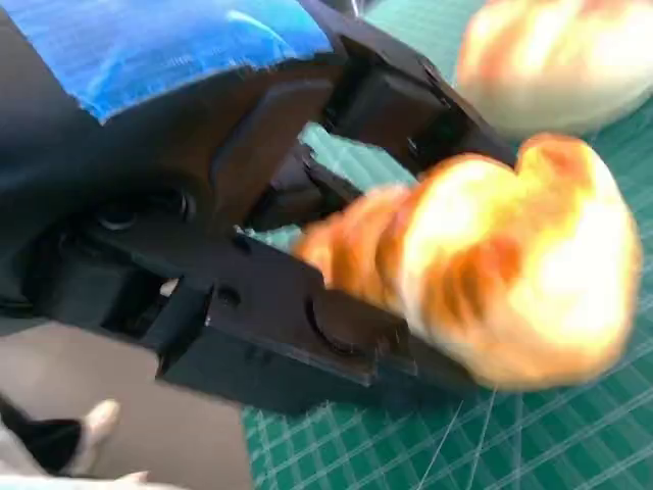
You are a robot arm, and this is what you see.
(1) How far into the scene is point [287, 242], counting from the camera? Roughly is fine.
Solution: From the viewpoint of this photo, point [287, 242] is 232 millimeters away.
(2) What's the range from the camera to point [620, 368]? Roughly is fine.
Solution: The depth of point [620, 368] is 110 millimeters.
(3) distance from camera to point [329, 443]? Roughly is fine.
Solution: The distance from the camera to point [329, 443] comes out to 142 millimeters.
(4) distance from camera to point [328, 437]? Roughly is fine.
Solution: In camera coordinates, point [328, 437] has a depth of 143 millimeters.
